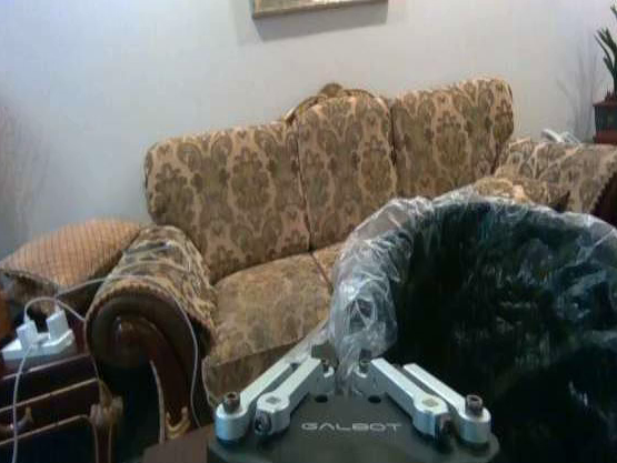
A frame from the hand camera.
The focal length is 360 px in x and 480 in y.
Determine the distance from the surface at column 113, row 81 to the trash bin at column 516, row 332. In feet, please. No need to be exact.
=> 7
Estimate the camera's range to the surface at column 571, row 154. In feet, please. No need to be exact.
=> 5
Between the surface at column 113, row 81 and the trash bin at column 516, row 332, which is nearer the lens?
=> trash bin at column 516, row 332
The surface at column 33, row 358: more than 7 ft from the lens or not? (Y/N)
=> N
